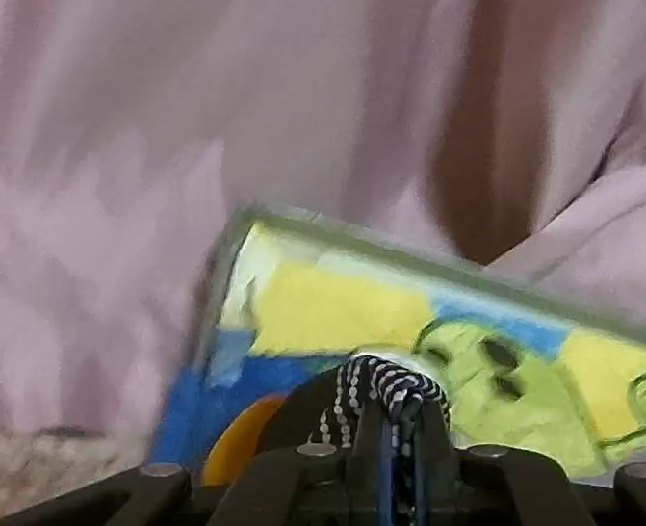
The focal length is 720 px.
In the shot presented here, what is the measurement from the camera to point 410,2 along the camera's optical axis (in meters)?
0.383

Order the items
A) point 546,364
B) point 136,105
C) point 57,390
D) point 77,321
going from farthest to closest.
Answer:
point 546,364
point 136,105
point 77,321
point 57,390

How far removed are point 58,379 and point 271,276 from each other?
0.455 ft

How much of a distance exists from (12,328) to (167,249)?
10.8cm

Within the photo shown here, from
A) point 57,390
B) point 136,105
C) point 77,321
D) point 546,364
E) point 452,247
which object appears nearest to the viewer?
point 57,390

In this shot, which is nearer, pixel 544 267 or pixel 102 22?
pixel 102 22

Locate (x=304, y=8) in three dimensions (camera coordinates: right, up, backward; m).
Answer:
(-0.011, 0.129, -0.352)

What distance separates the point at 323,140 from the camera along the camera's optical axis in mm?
400

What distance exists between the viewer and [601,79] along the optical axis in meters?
0.379

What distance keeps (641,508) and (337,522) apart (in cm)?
4.2

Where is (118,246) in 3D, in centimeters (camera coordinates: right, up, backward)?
(-10.5, 0.8, -35.9)

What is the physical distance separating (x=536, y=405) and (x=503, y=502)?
0.304m

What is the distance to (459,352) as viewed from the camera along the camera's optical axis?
0.392 meters

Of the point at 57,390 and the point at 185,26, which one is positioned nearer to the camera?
the point at 57,390

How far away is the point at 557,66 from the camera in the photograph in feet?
1.239

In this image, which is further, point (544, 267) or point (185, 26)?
point (544, 267)

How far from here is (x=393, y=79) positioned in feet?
1.345

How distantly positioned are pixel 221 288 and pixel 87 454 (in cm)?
11.2

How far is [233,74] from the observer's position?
360 mm

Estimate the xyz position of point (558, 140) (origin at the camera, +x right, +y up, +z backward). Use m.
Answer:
(0.134, 0.071, -0.394)

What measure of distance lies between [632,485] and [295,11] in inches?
12.28

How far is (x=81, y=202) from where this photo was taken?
356 mm

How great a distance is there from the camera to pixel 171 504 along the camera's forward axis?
9.0 cm
